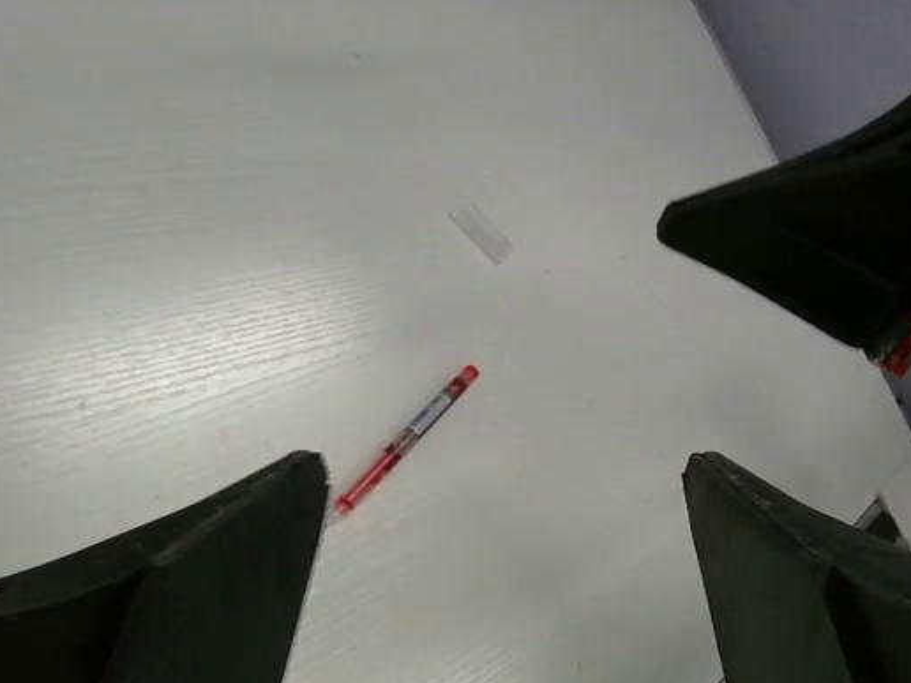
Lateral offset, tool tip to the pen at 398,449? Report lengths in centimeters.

Left: 6.1 cm.

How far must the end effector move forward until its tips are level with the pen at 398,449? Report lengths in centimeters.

11.6 cm.

